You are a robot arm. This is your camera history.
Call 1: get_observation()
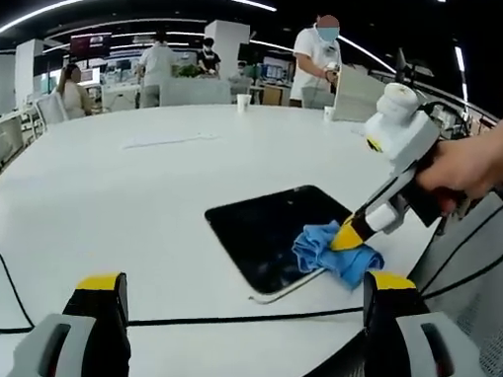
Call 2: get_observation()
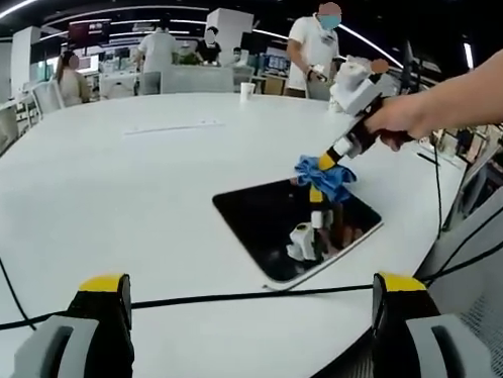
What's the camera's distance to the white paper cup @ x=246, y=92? 99.5 centimeters
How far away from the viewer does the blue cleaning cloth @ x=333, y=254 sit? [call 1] 23.0 centimeters
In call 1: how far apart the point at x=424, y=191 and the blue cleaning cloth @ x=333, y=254 13.0 centimeters
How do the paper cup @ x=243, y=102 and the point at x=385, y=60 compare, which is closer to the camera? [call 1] the paper cup @ x=243, y=102
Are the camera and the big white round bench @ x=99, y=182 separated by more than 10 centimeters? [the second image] yes
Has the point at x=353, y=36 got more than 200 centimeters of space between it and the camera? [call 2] yes
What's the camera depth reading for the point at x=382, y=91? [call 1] 134.0 centimeters
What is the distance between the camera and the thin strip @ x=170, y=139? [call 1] 58.2 centimeters
